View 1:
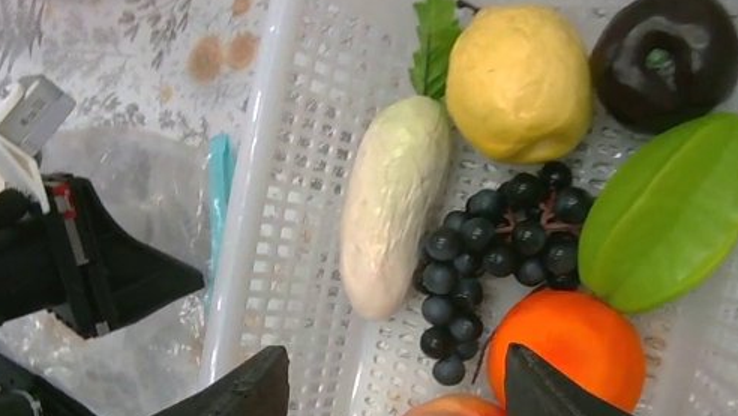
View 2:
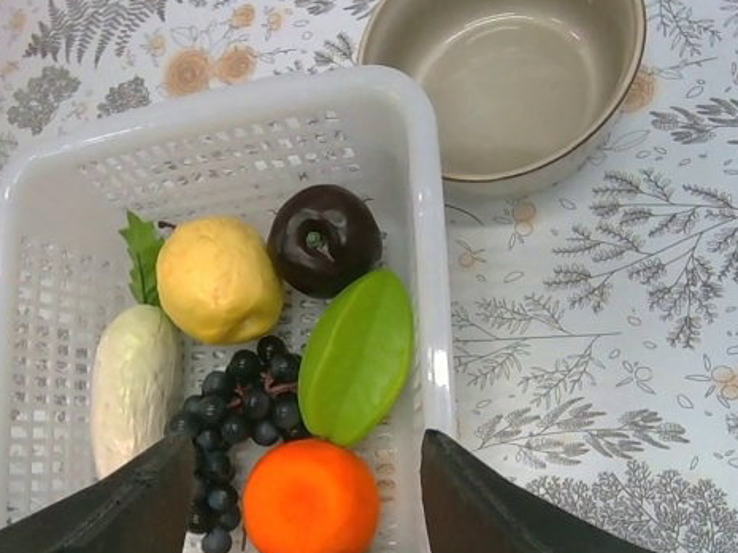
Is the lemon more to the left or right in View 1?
right

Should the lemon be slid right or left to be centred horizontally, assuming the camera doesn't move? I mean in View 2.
right

